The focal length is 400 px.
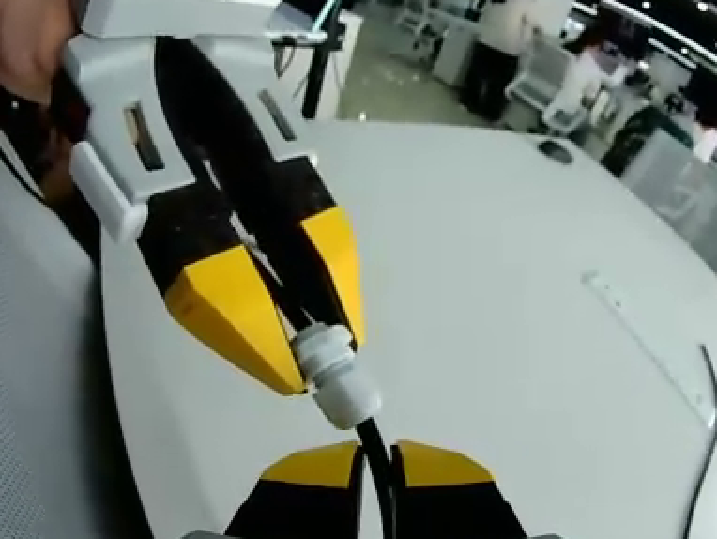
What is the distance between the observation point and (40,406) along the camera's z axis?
0.195m

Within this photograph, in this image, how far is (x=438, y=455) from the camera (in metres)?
0.094

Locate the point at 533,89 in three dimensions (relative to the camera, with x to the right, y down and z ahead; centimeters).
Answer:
(129.8, -132.0, 251.1)

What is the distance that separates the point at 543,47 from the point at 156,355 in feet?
10.147

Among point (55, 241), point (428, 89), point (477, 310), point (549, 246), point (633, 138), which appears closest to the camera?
point (55, 241)

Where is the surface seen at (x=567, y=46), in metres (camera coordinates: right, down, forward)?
(1.581, -1.668, 2.342)

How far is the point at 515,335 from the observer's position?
0.395 meters

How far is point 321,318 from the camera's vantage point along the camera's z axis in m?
0.129

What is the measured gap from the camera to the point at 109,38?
9.0 centimetres

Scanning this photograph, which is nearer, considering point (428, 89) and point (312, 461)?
point (312, 461)

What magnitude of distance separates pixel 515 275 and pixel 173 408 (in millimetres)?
406

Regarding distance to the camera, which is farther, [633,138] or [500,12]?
[500,12]

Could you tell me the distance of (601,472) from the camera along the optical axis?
287 millimetres

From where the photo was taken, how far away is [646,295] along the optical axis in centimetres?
53.5

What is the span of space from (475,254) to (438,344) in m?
0.166

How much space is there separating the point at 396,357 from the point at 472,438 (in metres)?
0.096

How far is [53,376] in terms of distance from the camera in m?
0.222

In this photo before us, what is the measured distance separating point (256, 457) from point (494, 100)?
345.0 cm

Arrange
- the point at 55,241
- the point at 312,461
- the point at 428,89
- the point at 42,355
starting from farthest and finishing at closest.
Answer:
the point at 428,89 → the point at 55,241 → the point at 42,355 → the point at 312,461

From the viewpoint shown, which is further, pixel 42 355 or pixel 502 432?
pixel 502 432

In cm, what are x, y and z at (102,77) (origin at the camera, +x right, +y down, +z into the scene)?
(-7.7, -5.6, 9.1)

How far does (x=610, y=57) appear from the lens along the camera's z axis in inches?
101.81

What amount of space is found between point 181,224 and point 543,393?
1.186ft
